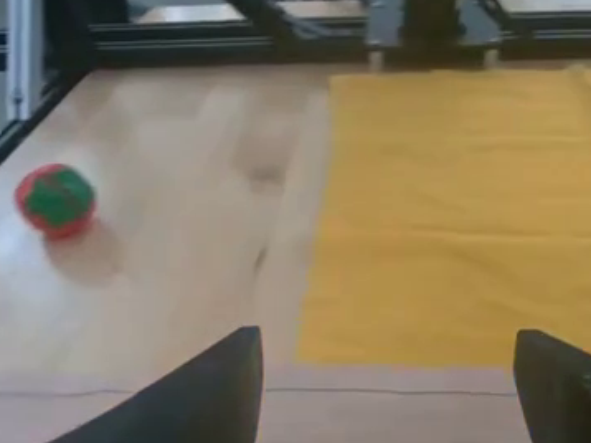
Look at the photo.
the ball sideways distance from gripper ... 185 millimeters left
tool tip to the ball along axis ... 222 millimeters
